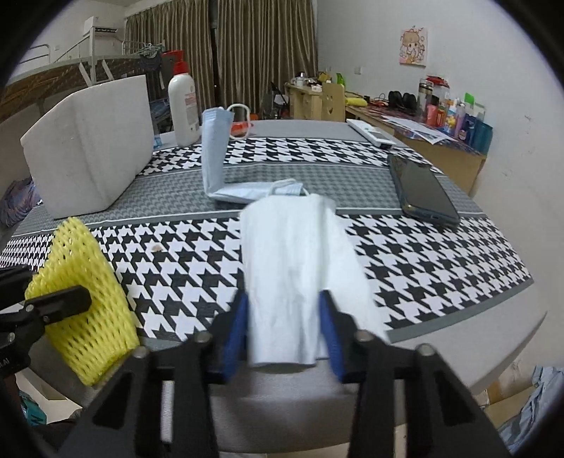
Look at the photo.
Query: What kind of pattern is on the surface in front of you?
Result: Black and white houndstooth with grey stripes
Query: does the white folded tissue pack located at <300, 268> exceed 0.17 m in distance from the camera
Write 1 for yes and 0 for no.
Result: 0
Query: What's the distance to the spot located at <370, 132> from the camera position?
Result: 0.38 m
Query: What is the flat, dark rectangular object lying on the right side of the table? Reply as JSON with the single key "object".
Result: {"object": "phone"}
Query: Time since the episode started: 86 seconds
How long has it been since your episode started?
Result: 86 seconds
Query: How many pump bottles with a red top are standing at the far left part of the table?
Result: One
